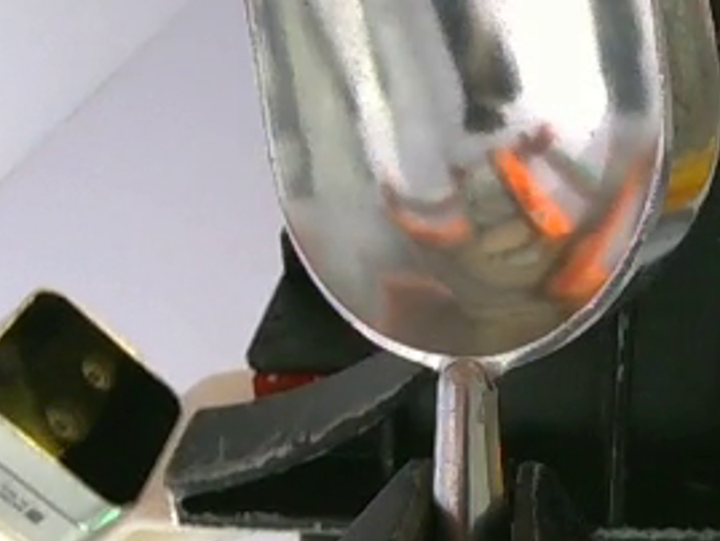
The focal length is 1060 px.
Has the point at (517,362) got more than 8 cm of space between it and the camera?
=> yes
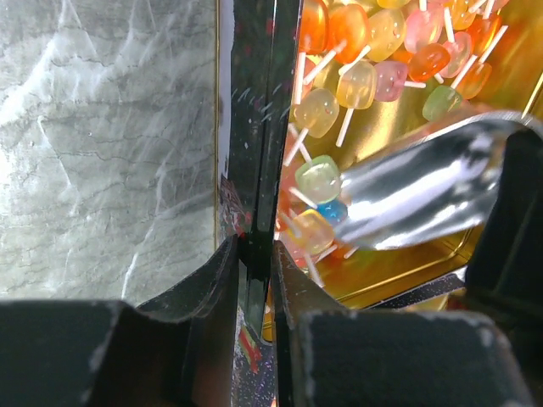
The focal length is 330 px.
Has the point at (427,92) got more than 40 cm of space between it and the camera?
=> no
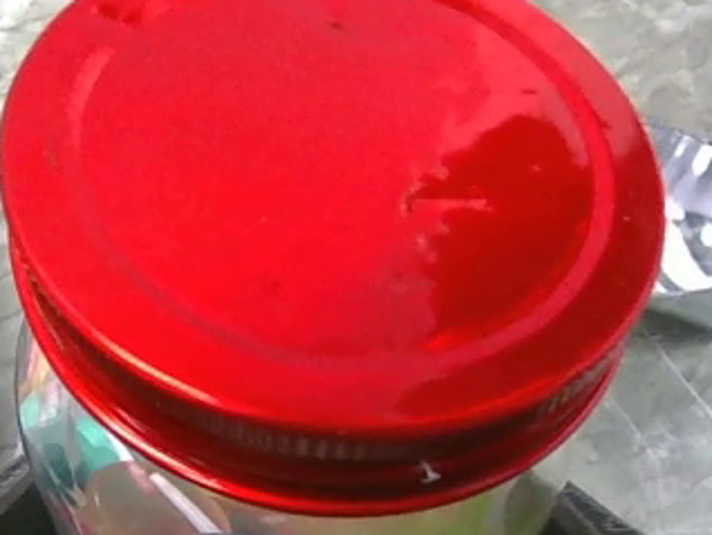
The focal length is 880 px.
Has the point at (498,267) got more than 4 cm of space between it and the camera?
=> yes
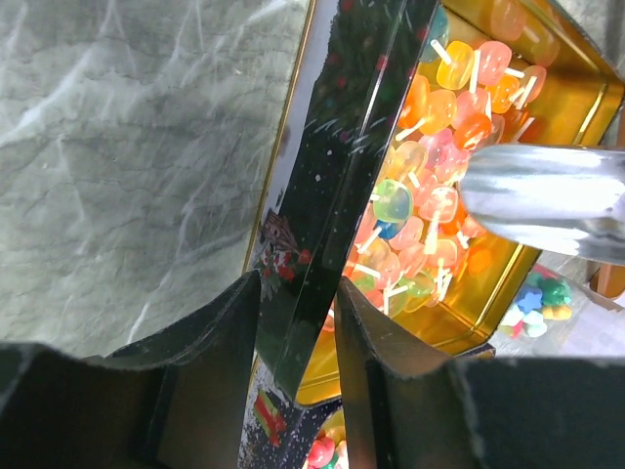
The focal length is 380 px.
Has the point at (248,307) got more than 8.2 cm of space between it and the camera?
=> yes
